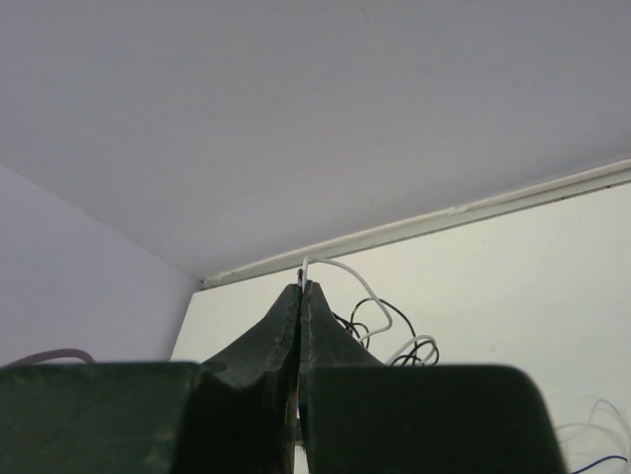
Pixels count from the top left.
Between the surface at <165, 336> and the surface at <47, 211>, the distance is 13.4 in.
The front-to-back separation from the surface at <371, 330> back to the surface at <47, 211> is 6.0 in.
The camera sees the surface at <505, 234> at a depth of 21.0 in.
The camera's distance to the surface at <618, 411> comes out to 14.3 in.
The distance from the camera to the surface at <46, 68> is 20.2 in.
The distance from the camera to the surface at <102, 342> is 29.6 in.
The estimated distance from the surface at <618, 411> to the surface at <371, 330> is 11.6 in.
